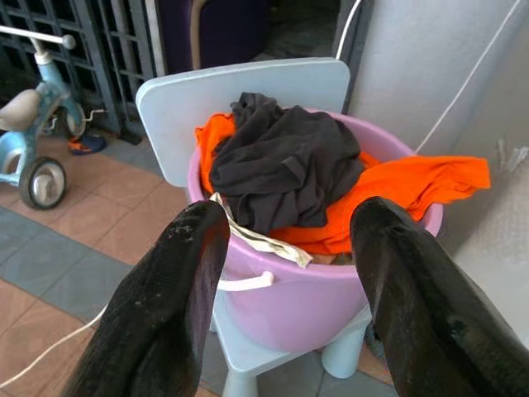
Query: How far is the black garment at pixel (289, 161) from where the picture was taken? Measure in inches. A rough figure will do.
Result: 14
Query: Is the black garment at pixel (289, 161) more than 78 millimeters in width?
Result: Yes
